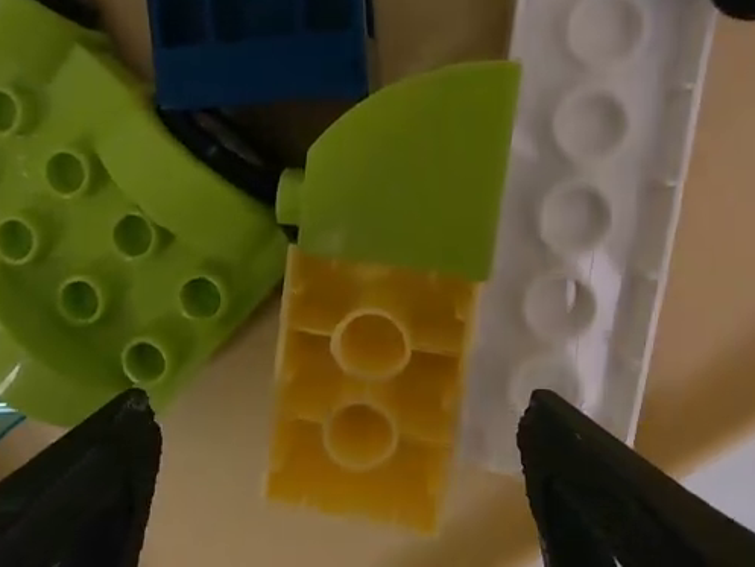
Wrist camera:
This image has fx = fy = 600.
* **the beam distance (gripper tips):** 55 millimeters.
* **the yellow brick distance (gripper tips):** 12 millimeters.
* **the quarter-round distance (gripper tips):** 43 millimeters.
